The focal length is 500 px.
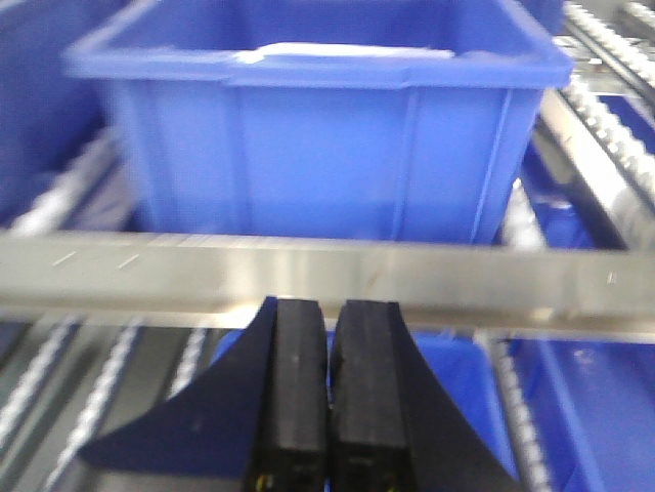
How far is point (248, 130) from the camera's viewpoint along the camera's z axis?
15.44 inches

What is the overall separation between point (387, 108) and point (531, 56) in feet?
0.376

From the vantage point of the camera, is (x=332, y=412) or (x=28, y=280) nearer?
(x=332, y=412)

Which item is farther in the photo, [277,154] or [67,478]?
[277,154]

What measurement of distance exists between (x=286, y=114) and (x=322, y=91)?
34mm

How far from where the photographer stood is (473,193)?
0.415 m

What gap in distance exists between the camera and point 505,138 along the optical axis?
1.258 ft

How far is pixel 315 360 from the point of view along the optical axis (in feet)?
0.316

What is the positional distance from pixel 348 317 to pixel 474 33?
0.551 metres

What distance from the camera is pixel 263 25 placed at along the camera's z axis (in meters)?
0.761

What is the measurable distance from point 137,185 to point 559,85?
0.341 m

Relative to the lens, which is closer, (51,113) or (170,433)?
(170,433)

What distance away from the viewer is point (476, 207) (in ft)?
1.382

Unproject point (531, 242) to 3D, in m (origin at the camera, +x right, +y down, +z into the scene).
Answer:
(0.192, 0.017, 0.452)

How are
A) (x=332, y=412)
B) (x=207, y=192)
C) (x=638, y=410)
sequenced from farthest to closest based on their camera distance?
(x=638, y=410)
(x=207, y=192)
(x=332, y=412)

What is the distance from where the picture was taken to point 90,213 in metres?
0.526

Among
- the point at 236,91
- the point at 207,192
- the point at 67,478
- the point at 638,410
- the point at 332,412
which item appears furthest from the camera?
the point at 638,410

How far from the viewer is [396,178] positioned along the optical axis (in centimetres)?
41.4

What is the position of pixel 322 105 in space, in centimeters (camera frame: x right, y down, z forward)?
(0.5, -8.8, 37.6)

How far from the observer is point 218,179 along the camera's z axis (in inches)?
16.57

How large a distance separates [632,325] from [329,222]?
0.991 ft

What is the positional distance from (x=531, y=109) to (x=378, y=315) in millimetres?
315

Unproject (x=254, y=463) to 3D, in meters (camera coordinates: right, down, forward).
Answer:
(-0.008, 0.032, 0.067)
